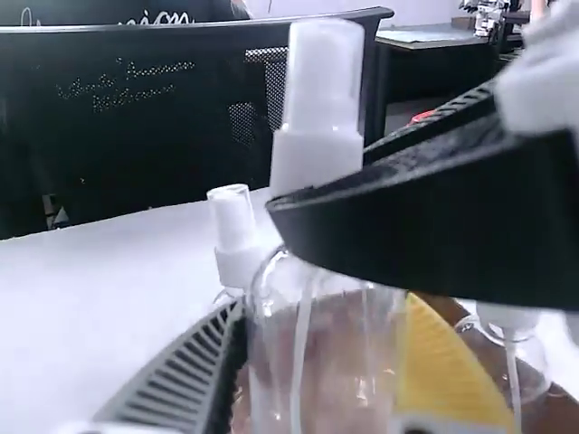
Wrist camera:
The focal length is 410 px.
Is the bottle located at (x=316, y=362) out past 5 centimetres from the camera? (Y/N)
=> Y
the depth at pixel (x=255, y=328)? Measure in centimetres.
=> That's 10.7 centimetres.
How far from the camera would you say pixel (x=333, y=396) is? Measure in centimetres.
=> 9.9 centimetres or so.
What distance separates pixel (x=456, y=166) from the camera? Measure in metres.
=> Looks like 0.056 metres.
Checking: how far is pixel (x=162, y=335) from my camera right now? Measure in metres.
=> I'd say 0.308 metres.
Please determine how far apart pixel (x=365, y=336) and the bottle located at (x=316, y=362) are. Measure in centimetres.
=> Close to 1.3 centimetres.
